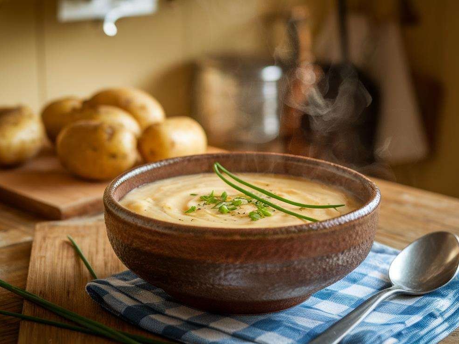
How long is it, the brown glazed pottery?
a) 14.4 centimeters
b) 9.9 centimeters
a

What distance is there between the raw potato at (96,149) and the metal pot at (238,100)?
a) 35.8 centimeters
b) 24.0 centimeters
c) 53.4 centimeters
c

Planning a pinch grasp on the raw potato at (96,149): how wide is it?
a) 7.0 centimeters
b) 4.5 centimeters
a

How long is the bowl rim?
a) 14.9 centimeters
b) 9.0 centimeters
a

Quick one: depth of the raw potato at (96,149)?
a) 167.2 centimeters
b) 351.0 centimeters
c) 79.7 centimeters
c

